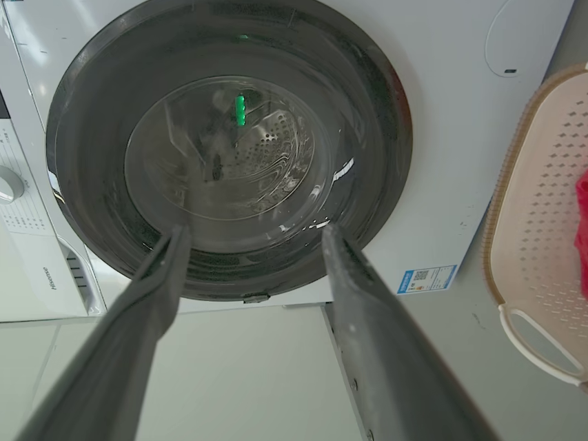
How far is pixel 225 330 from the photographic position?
60.65 inches

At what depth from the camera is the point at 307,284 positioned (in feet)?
2.102

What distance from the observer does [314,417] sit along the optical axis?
1.297 meters

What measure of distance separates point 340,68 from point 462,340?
0.693 metres

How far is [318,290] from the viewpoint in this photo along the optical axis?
2.307 feet

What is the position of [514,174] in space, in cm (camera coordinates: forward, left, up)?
(46.7, -28.1, 5.9)

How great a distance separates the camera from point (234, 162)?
540 millimetres

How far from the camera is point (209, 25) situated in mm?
347

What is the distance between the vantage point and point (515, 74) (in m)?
0.530

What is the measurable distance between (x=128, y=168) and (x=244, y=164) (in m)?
0.179

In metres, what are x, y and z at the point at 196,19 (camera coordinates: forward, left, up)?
(0.339, 0.102, 0.210)

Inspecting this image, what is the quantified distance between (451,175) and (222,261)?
0.422m

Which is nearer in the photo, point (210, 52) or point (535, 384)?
point (210, 52)

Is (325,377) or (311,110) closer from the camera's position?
(311,110)

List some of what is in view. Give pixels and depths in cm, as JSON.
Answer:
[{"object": "basket", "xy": [535, 198], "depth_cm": 48.6}]

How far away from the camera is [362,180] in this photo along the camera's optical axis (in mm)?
530

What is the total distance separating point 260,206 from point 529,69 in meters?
0.457

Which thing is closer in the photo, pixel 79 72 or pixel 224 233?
pixel 79 72
